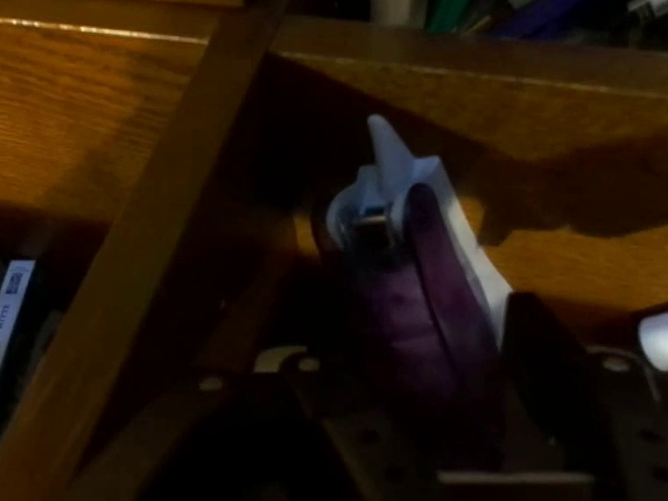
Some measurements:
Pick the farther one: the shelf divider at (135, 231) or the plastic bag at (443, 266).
The plastic bag.
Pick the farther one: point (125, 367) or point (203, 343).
Point (203, 343).
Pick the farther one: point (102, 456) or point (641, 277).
Point (641, 277).
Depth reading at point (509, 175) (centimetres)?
18.1 cm.
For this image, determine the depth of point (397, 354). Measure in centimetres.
18.2 cm.
